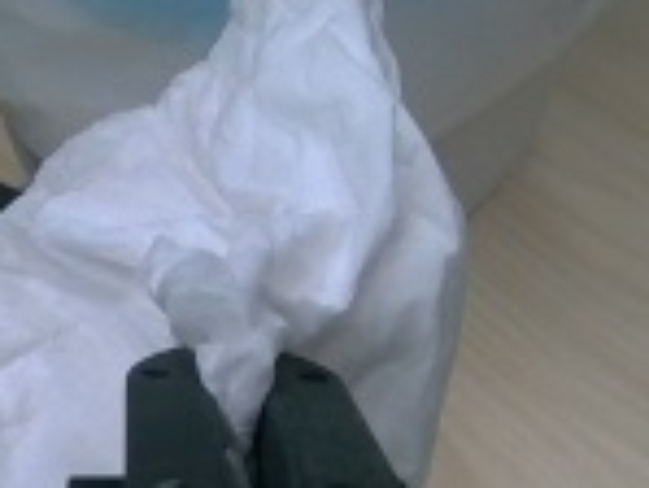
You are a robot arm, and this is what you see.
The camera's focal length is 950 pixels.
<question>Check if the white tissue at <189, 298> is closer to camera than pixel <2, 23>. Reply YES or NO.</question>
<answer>YES</answer>
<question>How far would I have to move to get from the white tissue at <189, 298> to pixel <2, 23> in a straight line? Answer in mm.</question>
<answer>Roughly 141 mm</answer>
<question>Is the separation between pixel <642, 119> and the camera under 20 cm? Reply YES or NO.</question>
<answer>NO</answer>
